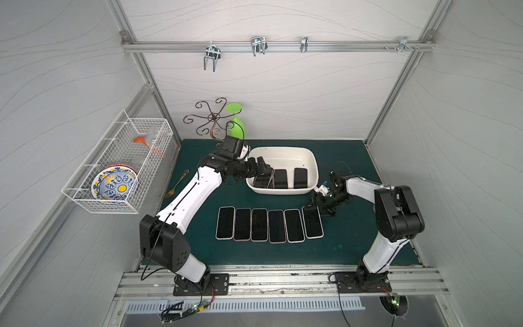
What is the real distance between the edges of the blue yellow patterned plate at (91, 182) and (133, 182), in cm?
10.4
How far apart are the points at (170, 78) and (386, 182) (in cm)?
124.1
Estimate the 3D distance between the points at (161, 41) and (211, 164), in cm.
62.5
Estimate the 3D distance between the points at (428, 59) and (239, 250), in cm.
112.7
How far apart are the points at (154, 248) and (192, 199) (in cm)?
13.3
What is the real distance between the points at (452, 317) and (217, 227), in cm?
92.0
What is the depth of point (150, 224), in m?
0.431
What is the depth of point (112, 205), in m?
0.564
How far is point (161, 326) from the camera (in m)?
0.968
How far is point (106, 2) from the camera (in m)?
0.707
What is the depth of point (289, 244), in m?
0.848
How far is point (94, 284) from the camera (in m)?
0.647
